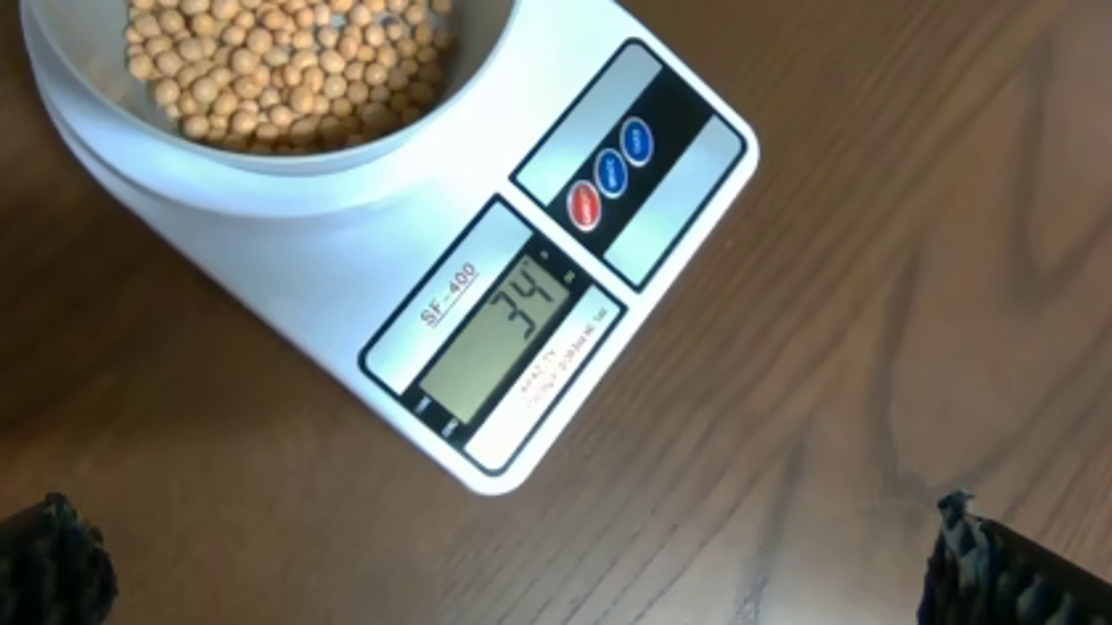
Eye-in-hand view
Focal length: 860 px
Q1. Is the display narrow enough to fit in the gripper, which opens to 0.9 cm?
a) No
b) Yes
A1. a

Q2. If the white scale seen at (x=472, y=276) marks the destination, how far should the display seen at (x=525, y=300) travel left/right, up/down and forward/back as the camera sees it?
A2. left 1.6 cm; up 0.7 cm; back 0.3 cm

